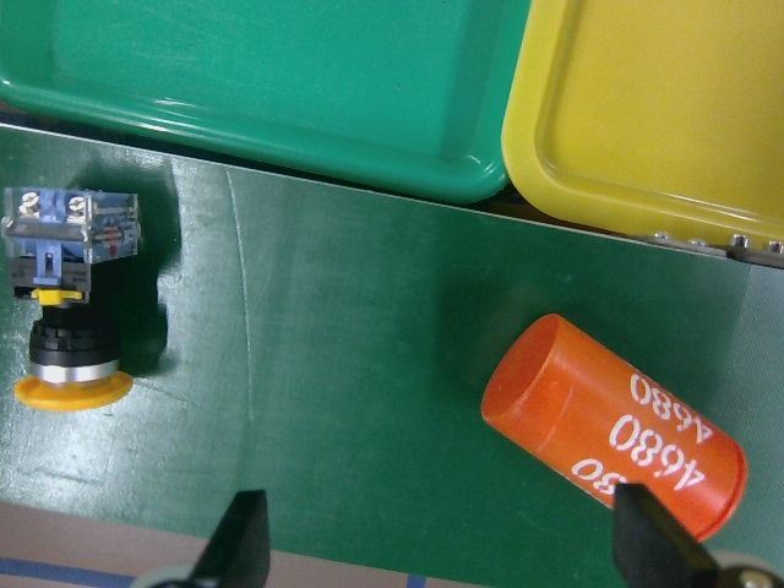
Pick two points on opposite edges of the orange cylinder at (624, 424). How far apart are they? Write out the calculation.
Real span ≈ 4.4 cm
Edges: (581, 488), (654, 382)
Apparent span = √((654 − 581)² + (488 − 382)²) = 129 px
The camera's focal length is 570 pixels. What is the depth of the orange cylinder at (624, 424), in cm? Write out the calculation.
Depth = focal length × real span ÷ apparent span = 570 × 4.4 ÷ 129 = 19.4 cm
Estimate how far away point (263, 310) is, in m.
0.219
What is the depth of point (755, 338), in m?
0.220
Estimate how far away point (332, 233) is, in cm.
21.5
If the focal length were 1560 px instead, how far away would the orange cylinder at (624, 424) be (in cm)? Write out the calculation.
Depth = focal length × real span ÷ apparent span = 1560 × 4.4 ÷ 129 = 53.2 cm
